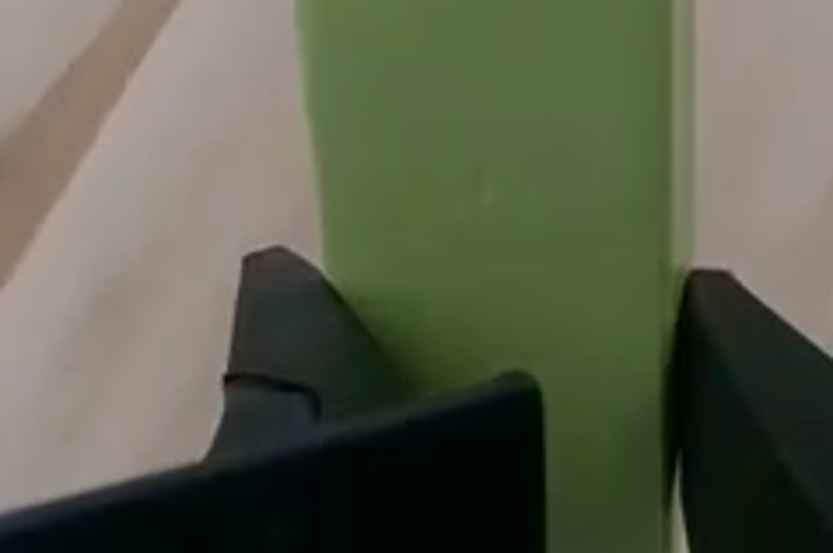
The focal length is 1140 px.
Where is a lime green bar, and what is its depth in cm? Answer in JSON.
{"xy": [491, 145], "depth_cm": 8.8}
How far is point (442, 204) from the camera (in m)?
0.090
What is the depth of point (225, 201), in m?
0.223
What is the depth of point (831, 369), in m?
0.084
